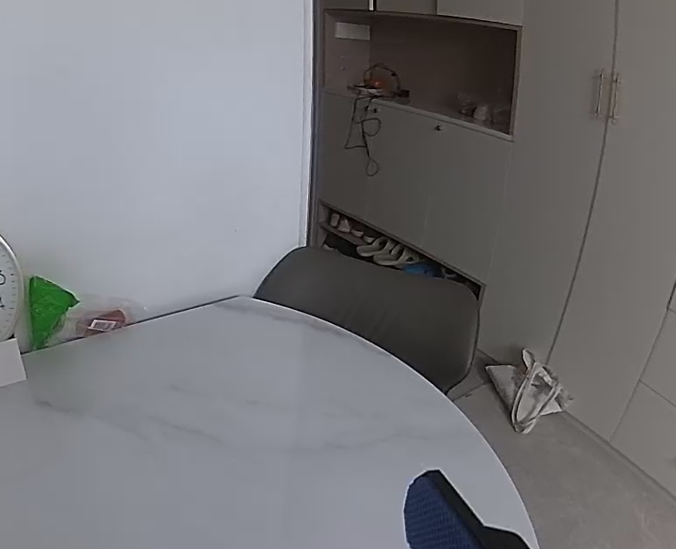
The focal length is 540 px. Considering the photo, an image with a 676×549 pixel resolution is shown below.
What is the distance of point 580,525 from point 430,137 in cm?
165.7

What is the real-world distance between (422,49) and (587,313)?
1.450 m

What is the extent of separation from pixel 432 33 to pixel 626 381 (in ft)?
5.729

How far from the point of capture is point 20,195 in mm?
757

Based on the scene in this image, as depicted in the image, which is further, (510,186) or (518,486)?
(510,186)

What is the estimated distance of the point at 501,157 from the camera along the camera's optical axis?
2.090m

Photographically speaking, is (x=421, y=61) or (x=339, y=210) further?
(x=339, y=210)

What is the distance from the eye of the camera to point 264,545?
57.7 centimetres

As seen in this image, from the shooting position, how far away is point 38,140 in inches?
29.47

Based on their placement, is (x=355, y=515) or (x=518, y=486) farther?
(x=518, y=486)

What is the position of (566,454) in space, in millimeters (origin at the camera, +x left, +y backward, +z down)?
(-916, -1866, 638)

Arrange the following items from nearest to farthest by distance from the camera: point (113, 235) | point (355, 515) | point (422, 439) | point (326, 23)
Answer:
point (355, 515), point (422, 439), point (113, 235), point (326, 23)

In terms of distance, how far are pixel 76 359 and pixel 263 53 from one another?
0.666 metres

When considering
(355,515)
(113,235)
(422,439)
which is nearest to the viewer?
(355,515)

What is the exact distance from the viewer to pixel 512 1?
1.824m

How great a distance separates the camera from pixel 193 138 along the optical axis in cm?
93.6

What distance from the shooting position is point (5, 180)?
732 millimetres

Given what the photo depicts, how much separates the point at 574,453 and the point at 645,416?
32.1cm

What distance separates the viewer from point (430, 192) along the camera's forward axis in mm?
2436

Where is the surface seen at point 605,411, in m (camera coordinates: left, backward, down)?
(-1.087, -1.902, 0.483)

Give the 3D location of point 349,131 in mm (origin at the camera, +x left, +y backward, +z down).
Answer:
(-85, -2745, -733)

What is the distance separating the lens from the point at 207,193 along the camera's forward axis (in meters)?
1.002

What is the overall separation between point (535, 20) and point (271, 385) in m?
1.710
